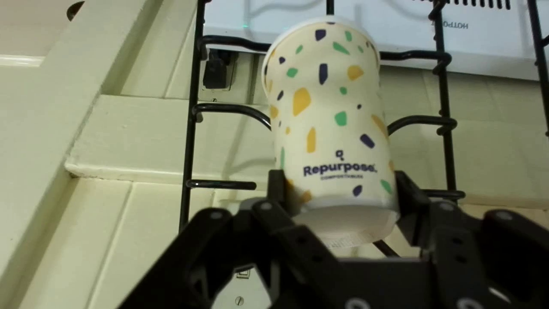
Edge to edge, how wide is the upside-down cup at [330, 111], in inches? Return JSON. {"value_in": 2}
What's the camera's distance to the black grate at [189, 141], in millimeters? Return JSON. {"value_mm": 258}
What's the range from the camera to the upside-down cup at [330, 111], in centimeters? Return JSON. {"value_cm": 16}
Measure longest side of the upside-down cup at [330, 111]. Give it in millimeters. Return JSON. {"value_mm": 130}
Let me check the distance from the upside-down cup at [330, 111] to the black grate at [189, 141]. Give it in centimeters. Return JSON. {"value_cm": 14}
